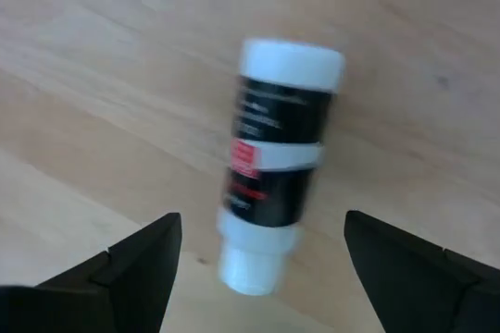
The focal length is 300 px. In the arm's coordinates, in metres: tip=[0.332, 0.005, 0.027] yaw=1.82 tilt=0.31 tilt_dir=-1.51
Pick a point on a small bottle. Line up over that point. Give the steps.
Small bottle: pixel (276, 166)
Spot straight below the gripper: (260, 221)
Offset right in the image ≈ 0.006 m
Offset up in the image ≈ 0.022 m
Image right, in the arm's axes = (cos(yaw), sin(yaw)) = (cos(1.82), sin(1.82)) = (-0.247, 0.969)
Image up, in the arm's axes = (-sin(yaw), cos(yaw)) = (-0.969, -0.247)
Move = offset right × image right + offset up × image up = 0.006 × (-0.247, 0.969) + 0.022 × (-0.969, -0.247) = (-0.023, 0.000) m
New position = tip + move = (0.332, 0.005) + (-0.023, 0.000) = (0.309, 0.005) m
Length of the move = √((-0.023)² + 0.000²) = 0.023 m
Lined up before the move (within 0.02 m)? 0.023 ≥ 0.02, so no
